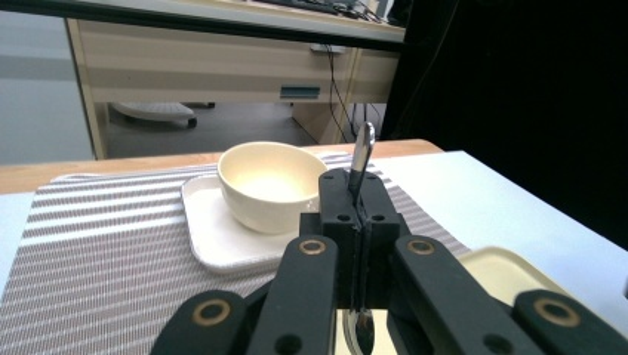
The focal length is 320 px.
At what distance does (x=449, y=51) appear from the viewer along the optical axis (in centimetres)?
133.1

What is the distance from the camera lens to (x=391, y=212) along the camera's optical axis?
0.287 feet

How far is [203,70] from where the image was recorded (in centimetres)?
133.9

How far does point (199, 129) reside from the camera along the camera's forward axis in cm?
185.5

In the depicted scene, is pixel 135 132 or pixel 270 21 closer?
pixel 270 21

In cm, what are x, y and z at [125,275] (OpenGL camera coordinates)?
(-16.6, -8.6, -27.8)

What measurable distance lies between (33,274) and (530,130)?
133.0cm

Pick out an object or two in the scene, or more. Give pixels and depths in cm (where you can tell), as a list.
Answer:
- cream bowl (270, 184): 39.7 cm
- metal spoon (363, 151)

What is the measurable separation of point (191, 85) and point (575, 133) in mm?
1408

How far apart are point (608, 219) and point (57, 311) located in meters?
1.272

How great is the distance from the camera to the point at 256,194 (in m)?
0.393

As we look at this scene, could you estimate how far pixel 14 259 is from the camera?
10.76 inches

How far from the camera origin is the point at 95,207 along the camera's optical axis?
1.120ft

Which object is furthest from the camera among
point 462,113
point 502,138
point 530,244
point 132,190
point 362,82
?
point 362,82

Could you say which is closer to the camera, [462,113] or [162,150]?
[462,113]

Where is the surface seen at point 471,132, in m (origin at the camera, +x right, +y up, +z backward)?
(0.654, 0.188, -1.337)

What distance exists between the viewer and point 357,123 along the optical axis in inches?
77.69

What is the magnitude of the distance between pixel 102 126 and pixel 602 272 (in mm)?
1688
